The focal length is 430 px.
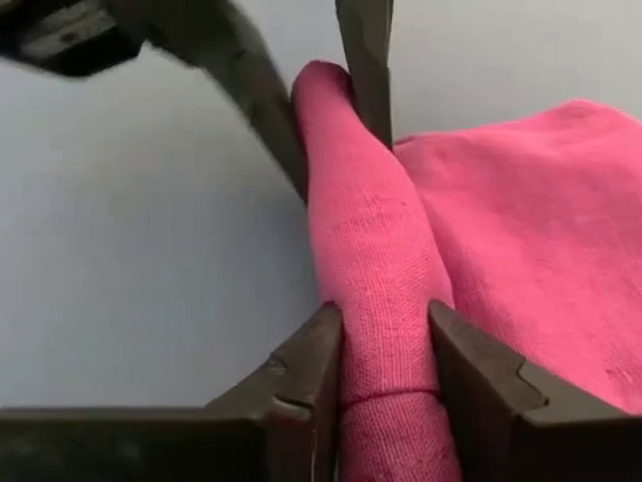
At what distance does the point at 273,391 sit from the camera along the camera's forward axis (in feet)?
0.202

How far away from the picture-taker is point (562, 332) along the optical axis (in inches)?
4.52

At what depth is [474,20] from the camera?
208mm

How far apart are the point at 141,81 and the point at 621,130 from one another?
0.190 m

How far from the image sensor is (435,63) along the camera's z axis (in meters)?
0.195

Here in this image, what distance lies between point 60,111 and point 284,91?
10.7 centimetres

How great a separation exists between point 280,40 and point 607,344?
18.6 cm

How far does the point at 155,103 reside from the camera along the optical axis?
184mm

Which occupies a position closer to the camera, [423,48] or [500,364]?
[500,364]

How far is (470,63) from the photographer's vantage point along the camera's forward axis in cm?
19.4

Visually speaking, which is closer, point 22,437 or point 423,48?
point 22,437

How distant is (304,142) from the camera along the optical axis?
0.132m

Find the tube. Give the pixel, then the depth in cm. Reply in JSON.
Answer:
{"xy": [364, 228], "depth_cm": 10.0}

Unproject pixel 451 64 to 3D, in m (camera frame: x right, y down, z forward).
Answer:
(0.060, -0.080, 0.194)

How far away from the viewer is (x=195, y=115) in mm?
181

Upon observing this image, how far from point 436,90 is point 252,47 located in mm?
93

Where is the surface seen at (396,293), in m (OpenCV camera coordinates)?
(0.016, 0.011, 0.091)

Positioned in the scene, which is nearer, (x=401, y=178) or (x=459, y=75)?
(x=401, y=178)
